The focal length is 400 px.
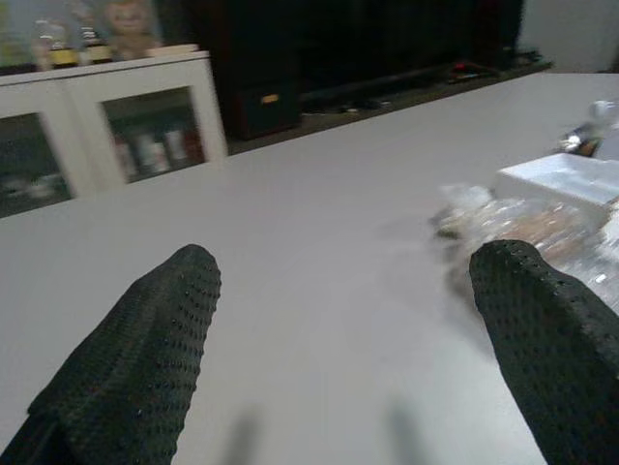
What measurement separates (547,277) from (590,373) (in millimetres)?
20

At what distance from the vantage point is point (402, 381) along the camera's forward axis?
241mm

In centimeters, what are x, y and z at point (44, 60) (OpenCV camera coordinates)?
(-72.1, -45.8, 105.4)

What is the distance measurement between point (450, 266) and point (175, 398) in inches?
12.08

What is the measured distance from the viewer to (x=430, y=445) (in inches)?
8.02

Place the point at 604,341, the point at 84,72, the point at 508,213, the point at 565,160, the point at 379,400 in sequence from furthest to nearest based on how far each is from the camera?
the point at 84,72 → the point at 565,160 → the point at 508,213 → the point at 379,400 → the point at 604,341

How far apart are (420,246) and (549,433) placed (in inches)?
12.24

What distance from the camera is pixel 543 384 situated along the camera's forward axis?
0.239ft

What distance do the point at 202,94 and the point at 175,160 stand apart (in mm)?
202

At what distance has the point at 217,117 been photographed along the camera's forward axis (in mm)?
1115

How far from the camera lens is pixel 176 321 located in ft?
0.247

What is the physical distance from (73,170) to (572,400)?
1.125m

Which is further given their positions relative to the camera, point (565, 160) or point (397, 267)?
point (565, 160)

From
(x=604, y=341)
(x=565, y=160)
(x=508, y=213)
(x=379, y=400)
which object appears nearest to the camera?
(x=604, y=341)

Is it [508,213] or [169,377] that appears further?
[508,213]

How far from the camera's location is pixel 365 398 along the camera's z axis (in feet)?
0.767

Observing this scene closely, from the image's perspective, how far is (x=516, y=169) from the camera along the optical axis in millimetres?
452

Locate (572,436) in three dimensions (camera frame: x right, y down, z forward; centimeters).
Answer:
(4.3, 3.4, 6.6)

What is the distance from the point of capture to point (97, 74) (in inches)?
37.02

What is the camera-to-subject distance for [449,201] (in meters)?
0.366

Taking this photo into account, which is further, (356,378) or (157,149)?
(157,149)

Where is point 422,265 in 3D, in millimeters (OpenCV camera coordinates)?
(96, 30, 349)

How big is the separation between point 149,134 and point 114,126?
9.0cm
